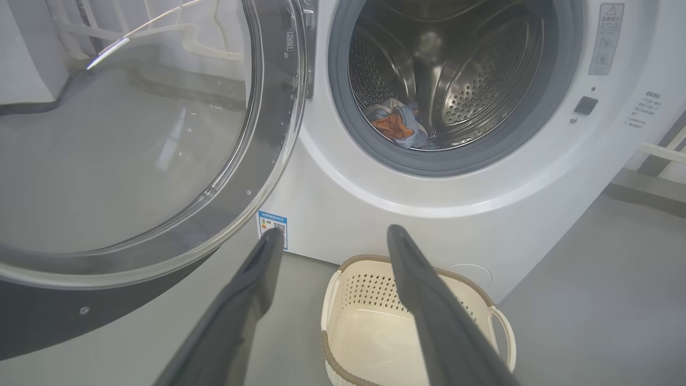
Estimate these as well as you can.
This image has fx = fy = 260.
| the basket at (345, 268) observed depth | 17.6 inches |
| the spot at pixel (455, 75) observed depth | 23.9 inches |
| the spot at pixel (530, 116) observed depth | 13.7 inches |
